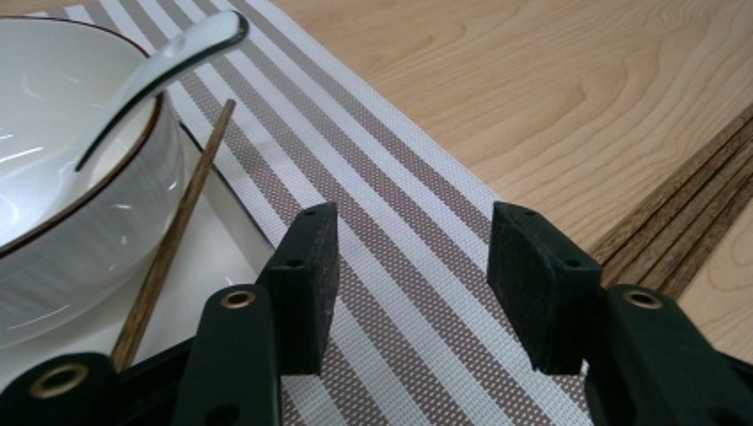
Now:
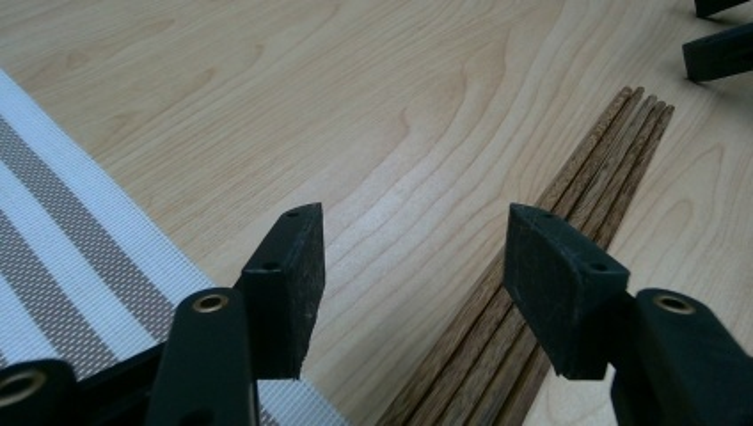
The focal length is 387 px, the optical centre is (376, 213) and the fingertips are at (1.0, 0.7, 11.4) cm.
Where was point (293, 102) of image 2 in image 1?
[495, 65]
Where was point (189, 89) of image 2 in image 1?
[417, 47]
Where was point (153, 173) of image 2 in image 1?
[403, 93]
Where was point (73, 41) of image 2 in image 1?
[331, 6]
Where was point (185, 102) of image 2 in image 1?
[416, 54]
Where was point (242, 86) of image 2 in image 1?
[455, 50]
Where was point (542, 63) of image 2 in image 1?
[690, 67]
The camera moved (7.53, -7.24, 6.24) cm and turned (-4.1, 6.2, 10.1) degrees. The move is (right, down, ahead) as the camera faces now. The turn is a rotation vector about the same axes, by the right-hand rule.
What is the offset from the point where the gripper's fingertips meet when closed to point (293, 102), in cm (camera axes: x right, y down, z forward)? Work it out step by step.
In image 1: (495, 65)
Lens distortion: small
Corrected for the turn = (495, 65) rotated by (4.1, -6.2, -10.1) degrees = (424, 21)
Disparity in x = 424 − 293 = 131 px
Pixels from centre = 424 − 376 = 48 px
Depth = (focal length × move right − pixels from centre × move ahead) / disparity = (387 × 7.53 − 48 × 6.24) / 131 = (2914.11 − 299.52) / 131 = 2614.59 / 131 = 20.0 cm
Right of the camera = (x − centre x) × depth / focal length = (293 − 376) × 20.0 / 387 = -4.3 cm
Down from the camera = (y − centre y) × depth / focal length = (102 − 213) × 20.0 / 387 = -5.7 cm
Offset = (right, down, depth) − fingertips = (-4.3, -5.7, 20.0) − (1.0, 0.7, 11.4) = (-5.3, -6.4, 8.6) cm
If I closed now, would that point be between the fingertips? no
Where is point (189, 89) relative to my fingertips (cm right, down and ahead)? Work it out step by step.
In image 1: (417, 47)
Lens distortion: small
Corrected for the turn = (417, 47) rotated by (4.1, -6.2, -10.1) degrees = (343, 12)
Disparity in x = 343 − 189 = 154 px
Pixels from centre = 343 − 376 = -33 px
Depth = (focal length × move right − pixels from centre × move ahead) / disparity = (387 × 7.53 − (-33) × 6.24) / 154 = (2914.11 − (-205.92)) / 154 = 3120.03 / 154 = 20.3 cm
Right of the camera = (x − centre x) × depth / focal length = (189 − 376) × 20.3 / 387 = -9.8 cm
Down from the camera = (y − centre y) × depth / focal length = (89 − 213) × 20.3 / 387 = -6.5 cm
Offset = (right, down, depth) − fingertips = (-9.8, -6.5, 20.3) − (1.0, 0.7, 11.4) = (-10.8, -7.2, 8.9) cm
If I closed now, would that point be between the fingertips? no
